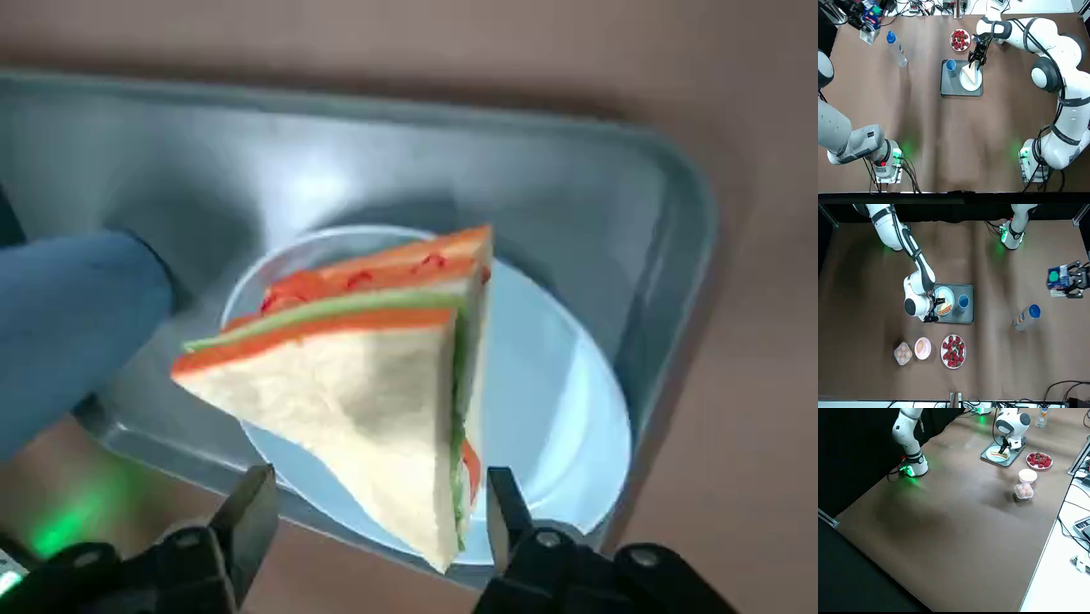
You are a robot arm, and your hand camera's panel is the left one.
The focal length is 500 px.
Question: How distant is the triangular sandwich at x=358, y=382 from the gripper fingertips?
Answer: 3.4 centimeters

